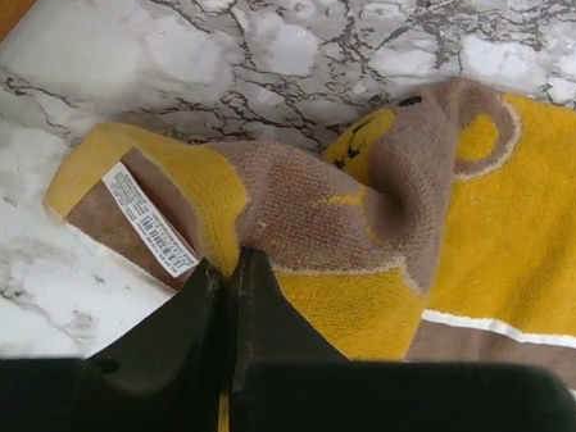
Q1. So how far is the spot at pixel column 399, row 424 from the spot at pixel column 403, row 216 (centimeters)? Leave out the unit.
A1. 17.7

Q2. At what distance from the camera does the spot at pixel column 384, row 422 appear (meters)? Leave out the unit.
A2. 0.032

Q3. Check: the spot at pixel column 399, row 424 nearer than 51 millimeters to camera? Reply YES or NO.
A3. YES

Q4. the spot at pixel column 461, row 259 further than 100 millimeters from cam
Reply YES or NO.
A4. YES

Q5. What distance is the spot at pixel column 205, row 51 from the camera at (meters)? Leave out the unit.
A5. 0.229

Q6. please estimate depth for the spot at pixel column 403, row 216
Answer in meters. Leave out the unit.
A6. 0.205

